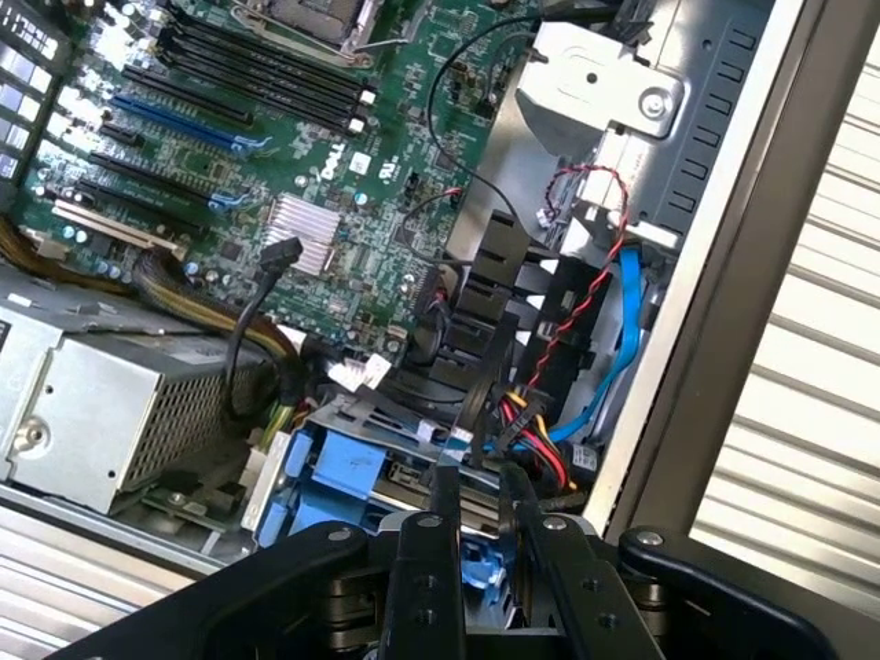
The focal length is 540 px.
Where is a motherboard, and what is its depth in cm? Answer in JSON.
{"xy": [202, 140], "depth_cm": 37.2}
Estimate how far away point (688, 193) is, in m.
0.292
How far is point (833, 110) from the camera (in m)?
0.226
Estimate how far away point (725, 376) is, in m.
0.221
